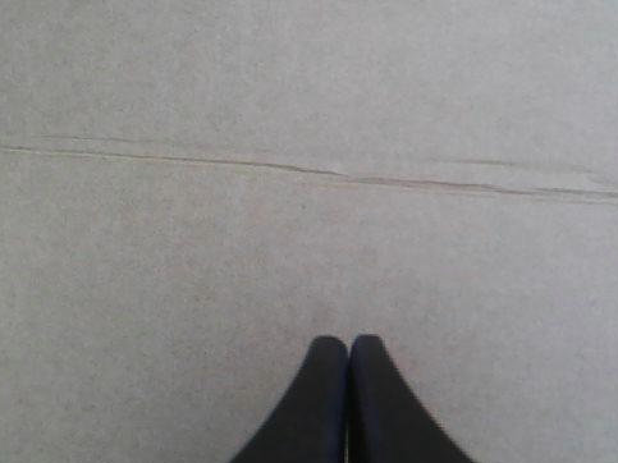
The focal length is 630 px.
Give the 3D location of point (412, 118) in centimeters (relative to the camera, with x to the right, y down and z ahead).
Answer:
(3.0, -3.2, 17.9)

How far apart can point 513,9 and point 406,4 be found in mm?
30

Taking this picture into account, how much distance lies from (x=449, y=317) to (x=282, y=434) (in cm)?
10.1

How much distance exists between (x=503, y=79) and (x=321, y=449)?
127 mm

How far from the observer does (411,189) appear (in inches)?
7.03

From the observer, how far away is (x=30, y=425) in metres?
0.203

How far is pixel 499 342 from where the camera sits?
173mm

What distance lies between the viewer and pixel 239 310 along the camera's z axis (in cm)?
18.9

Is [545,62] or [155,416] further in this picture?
[155,416]

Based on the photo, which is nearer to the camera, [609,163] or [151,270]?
[609,163]

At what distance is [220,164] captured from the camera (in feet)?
0.626

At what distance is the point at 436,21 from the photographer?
0.177 m

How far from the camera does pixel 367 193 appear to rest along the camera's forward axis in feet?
0.594

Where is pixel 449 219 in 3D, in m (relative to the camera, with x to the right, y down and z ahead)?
(0.040, -0.003, 0.176)

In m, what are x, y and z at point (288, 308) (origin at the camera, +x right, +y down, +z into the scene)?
(-0.006, 0.023, 0.186)

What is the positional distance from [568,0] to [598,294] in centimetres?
8.0

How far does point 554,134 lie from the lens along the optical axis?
0.170m

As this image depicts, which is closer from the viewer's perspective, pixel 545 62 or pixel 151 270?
pixel 545 62

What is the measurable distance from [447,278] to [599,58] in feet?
0.237

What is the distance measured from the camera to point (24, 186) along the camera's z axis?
204 mm
